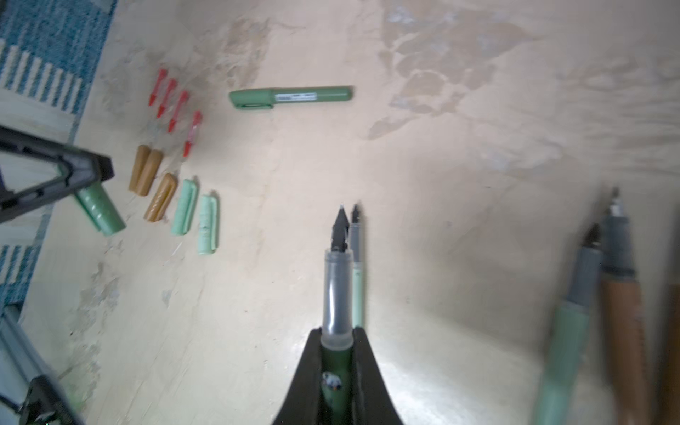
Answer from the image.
depth from camera for the spot at column 374, row 61
Use cm. Leave out the unit. -> 19.8
Is it the spot at column 342, row 100 or the uncapped dark green pen seen at column 336, row 290 that's farther from the camera? -> spot at column 342, row 100
camera to the spot at column 176, row 61 distance pls
Use cm. Leave out the unit. -> 32.8
The spot at column 554, row 381 vs the spot at column 66, row 326, which is nearer the lens? -> spot at column 554, row 381
Estimate depth: the spot at column 249, row 238. Use cm. Leave out the unit. -> 22.6
Let me check the distance from the spot at column 268, row 268 to the uncapped dark green pen seen at column 336, row 290. Use cm. Leave out the unit. -> 14.4
What's the length of the vector from the spot at column 66, row 326 to the spot at column 342, row 100 (cm)? Leave out the unit. -> 48.6
